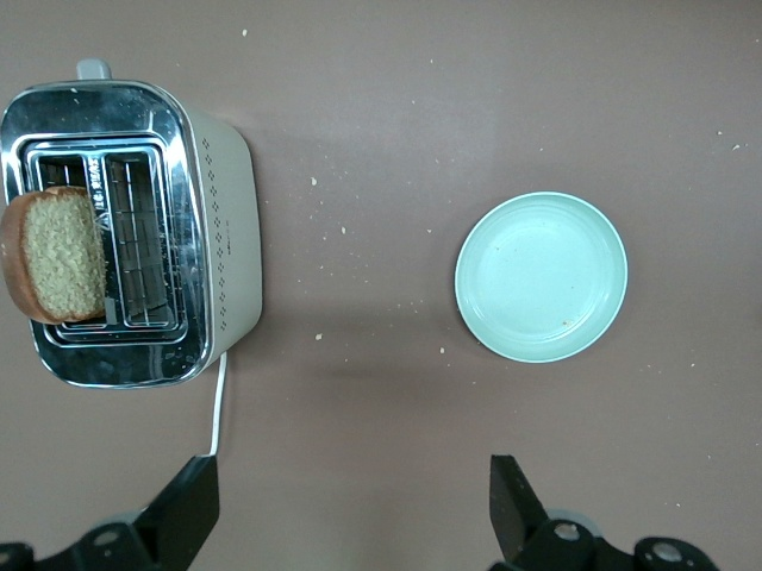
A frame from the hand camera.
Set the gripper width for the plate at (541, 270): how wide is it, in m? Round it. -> About 0.20 m.
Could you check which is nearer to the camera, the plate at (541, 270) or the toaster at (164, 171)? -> The toaster.
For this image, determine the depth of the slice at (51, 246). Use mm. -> About 342 mm.
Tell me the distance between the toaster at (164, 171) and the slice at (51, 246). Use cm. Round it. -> About 10 cm.
